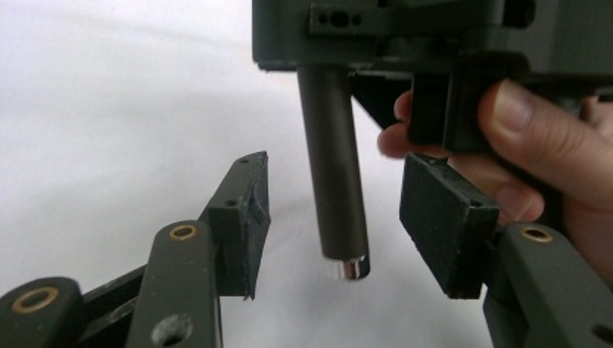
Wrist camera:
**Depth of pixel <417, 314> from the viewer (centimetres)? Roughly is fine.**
22

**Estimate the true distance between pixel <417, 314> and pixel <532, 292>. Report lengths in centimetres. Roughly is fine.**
18

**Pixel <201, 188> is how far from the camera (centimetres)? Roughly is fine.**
17

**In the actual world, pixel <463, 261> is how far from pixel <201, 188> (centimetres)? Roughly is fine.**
13

